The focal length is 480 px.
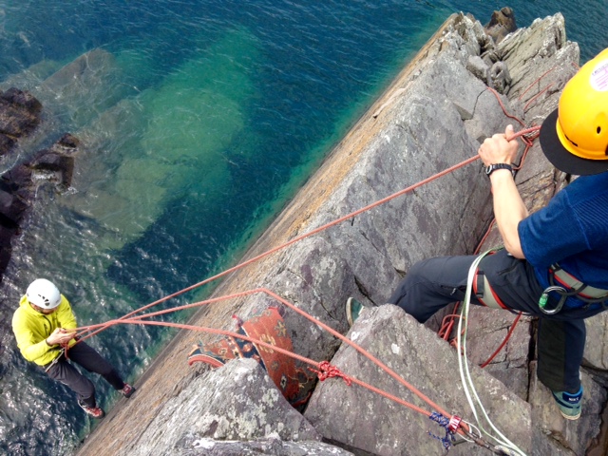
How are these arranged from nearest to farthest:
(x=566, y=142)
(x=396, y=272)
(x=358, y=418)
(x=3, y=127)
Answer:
(x=566, y=142)
(x=358, y=418)
(x=396, y=272)
(x=3, y=127)

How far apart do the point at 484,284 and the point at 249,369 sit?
7.42ft

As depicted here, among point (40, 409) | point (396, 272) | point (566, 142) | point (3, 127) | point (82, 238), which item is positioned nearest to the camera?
point (566, 142)

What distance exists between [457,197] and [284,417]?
5221mm

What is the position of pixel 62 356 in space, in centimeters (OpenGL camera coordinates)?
(-381, -203, -756)

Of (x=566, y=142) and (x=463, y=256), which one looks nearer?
(x=566, y=142)

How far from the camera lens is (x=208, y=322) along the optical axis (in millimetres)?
7527

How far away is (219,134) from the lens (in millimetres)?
14695

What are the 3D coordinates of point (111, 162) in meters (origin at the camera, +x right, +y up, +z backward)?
(-5.32, 1.80, -13.29)

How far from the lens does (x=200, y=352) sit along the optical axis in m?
4.71

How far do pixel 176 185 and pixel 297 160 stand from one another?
3.80 meters

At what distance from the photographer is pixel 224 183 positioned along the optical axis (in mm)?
13344

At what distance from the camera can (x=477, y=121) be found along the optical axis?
9.13 meters

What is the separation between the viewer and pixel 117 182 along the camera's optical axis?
12828 millimetres

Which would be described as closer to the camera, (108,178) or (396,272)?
(396,272)

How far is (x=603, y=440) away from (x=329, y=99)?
45.8ft

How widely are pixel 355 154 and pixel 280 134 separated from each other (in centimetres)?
719

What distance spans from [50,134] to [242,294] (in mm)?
11295

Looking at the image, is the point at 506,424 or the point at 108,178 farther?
the point at 108,178

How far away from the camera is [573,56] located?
12.7m

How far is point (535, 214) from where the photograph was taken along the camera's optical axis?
346 cm

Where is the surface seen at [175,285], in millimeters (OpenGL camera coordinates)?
(-2945, -1315, -10984)

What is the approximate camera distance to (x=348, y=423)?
4145mm
